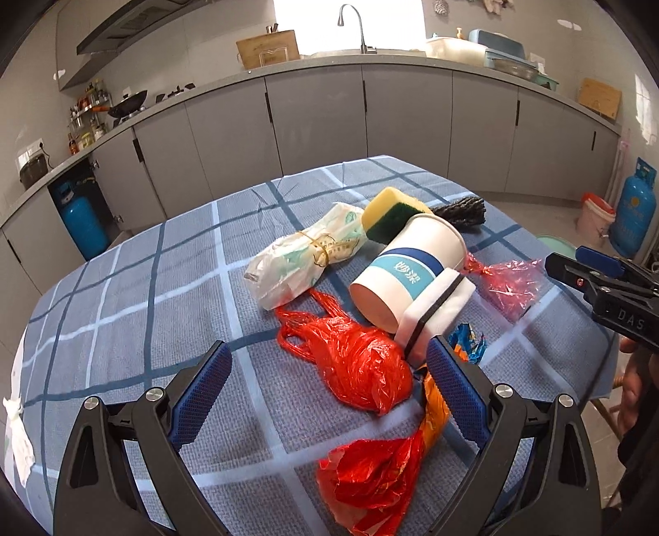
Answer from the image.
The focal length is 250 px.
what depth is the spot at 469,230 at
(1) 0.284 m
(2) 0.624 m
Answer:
(1) 0.284 m
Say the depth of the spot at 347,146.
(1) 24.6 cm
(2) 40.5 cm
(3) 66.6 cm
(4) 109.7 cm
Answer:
(4) 109.7 cm
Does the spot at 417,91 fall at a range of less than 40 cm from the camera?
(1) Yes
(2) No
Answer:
(2) No
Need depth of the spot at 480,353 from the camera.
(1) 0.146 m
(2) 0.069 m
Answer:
(1) 0.146 m
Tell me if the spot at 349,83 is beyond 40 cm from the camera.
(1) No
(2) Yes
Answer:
(2) Yes
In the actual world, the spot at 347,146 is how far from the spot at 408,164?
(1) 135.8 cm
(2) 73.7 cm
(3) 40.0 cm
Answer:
(2) 73.7 cm
